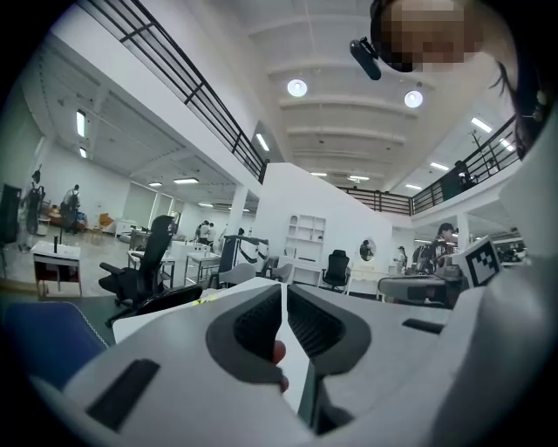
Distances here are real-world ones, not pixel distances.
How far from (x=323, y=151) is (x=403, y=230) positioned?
5.08m

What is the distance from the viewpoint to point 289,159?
20.984ft

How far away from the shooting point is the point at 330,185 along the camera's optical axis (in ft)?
11.44

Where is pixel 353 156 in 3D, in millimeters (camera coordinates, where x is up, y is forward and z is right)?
(3214, 5669, 3616)

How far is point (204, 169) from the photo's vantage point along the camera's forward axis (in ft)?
9.92

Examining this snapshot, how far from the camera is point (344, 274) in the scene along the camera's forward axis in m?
2.79

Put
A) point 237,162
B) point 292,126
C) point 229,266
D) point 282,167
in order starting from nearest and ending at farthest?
1. point 229,266
2. point 237,162
3. point 282,167
4. point 292,126

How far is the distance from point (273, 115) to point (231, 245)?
14.892ft

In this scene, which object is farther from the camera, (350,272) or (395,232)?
(395,232)

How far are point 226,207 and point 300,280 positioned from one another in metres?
4.43

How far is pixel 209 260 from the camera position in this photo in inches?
94.27

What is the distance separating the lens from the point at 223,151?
91.91 inches

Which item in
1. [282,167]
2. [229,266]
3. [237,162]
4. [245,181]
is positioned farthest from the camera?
[282,167]

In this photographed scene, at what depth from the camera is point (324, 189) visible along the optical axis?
3.48 meters

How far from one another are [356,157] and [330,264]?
18.433 ft

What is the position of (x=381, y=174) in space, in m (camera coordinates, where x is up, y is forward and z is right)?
(2.655, 6.107, 5.660)

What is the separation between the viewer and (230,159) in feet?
8.41

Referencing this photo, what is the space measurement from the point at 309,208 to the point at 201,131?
2.93 m

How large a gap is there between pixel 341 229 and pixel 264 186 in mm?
2566

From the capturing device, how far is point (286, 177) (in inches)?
151.01

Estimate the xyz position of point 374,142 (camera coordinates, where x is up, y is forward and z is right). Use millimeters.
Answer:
(3423, 4502, 4076)

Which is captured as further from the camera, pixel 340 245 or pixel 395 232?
pixel 395 232
